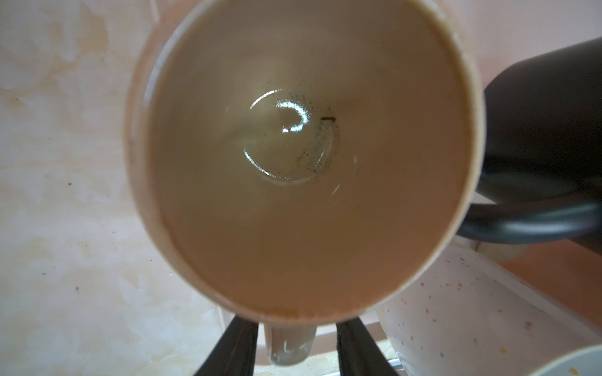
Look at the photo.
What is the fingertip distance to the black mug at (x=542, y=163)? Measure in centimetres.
11.7 cm

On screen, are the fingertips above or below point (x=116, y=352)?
above

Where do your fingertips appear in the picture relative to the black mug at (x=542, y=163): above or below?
below

